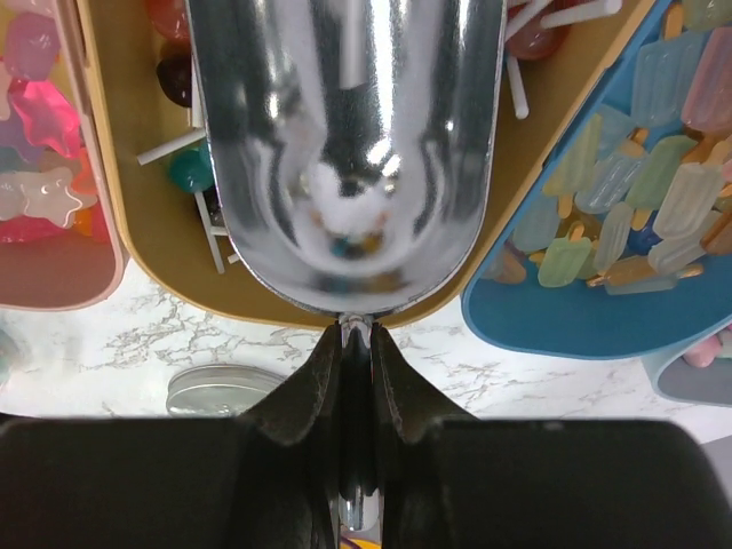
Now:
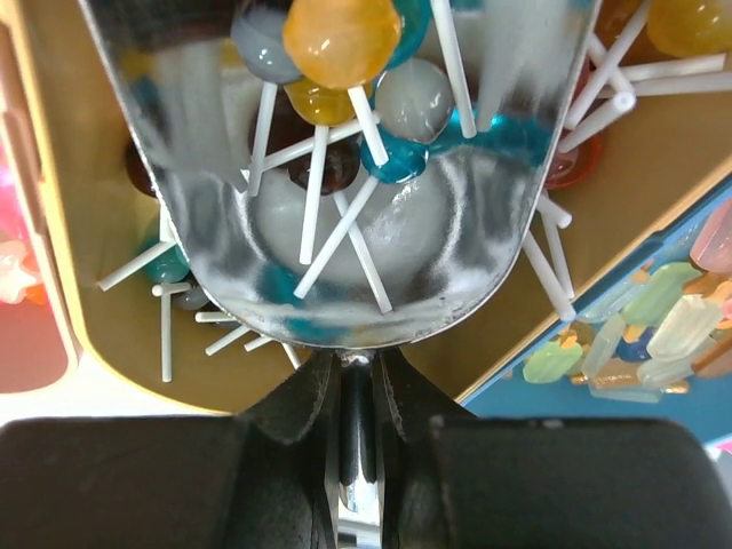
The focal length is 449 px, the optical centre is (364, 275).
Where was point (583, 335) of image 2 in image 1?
[591, 229]
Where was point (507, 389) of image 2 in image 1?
[523, 292]
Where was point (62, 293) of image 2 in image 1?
[106, 179]
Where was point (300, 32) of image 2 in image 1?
out of view
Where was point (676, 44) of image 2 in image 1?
out of view
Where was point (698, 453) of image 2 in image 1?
on the gripper
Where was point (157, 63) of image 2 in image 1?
out of view
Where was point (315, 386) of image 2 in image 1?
on the gripper
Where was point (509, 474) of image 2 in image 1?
on the gripper
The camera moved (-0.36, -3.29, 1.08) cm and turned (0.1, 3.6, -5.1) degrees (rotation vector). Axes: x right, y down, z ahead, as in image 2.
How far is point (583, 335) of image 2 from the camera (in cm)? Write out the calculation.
In image 1: (591, 229)
Lens distortion: small
Corrected for the turn = (591, 229) rotated by (-0.1, -3.6, 5.1) degrees = (560, 250)
Parallax in y = 250 - 335 = -85 px
Pixels from centre = 250 - 275 = -25 px
Depth = (focal length * move down - pixels from centre * move ahead) / parallax = (449 * (-3.29) - (-25) * 1.08) / (-85) = (-1477.21 - (-27)) / (-85) = -1450.21 / (-85) = 17.1 cm
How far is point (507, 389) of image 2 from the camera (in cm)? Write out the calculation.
In image 1: (523, 292)
Lens distortion: small
Corrected for the turn = (523, 292) rotated by (-0.1, -3.6, 5.1) degrees = (490, 305)
Parallax in y = 305 - 389 = -84 px
Pixels from centre = 305 - 275 = 30 px
Depth = (focal length * move down - pixels from centre * move ahead) / parallax = (449 * (-3.29) - 30 * 1.08) / (-84) = (-1477.21 - 32.4) / (-84) = -1509.61 / (-84) = 18.0 cm
